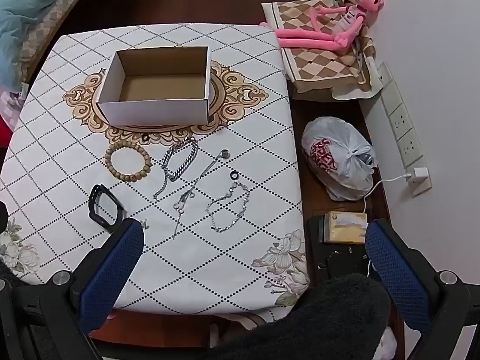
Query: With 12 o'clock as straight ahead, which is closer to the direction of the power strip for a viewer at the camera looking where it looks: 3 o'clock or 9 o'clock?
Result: 3 o'clock
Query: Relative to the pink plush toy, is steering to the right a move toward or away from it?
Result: toward
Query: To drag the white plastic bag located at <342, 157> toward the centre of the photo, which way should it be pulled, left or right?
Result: left
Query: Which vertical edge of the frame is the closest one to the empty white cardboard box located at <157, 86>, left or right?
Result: left
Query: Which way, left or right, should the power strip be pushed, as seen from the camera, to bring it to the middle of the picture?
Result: left
